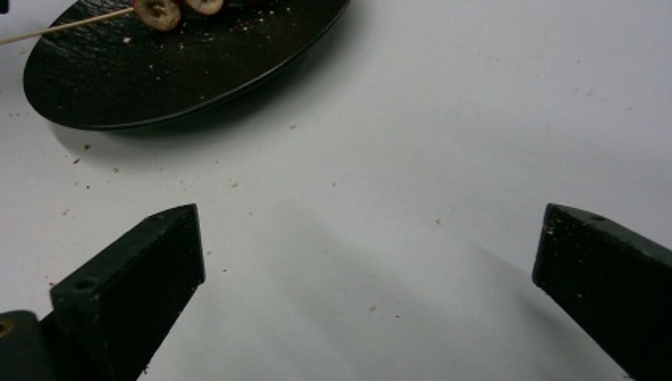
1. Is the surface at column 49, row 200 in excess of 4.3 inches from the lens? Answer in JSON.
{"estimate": true}
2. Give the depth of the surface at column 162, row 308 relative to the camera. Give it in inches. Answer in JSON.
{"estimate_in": 3}
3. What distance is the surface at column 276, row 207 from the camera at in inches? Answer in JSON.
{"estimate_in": 6}
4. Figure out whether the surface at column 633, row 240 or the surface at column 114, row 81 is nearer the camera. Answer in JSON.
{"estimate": "surface at column 633, row 240"}
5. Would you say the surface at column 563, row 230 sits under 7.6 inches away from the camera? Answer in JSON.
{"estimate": true}
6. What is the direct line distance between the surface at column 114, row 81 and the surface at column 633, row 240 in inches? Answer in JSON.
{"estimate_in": 9}
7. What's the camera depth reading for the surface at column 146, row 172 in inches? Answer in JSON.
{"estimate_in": 7}
